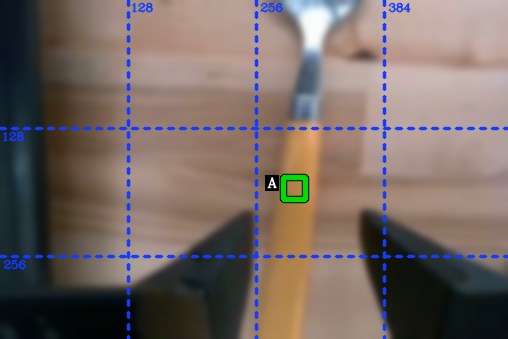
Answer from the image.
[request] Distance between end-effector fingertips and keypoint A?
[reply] 1.7cm
